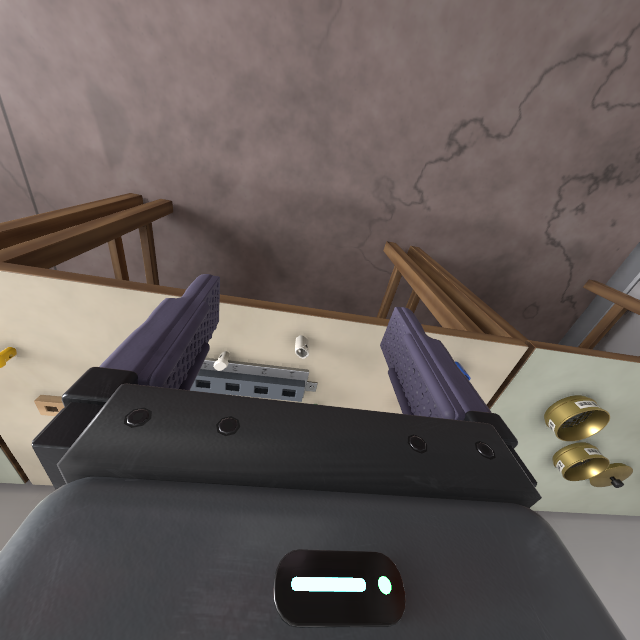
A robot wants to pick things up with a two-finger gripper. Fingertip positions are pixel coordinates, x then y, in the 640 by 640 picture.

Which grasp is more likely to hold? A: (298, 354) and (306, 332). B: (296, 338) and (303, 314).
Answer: A

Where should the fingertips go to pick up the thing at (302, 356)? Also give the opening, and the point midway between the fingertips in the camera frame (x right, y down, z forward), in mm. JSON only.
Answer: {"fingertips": [[293, 337], [311, 348]], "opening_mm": 39, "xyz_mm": [-31, 40, 474]}

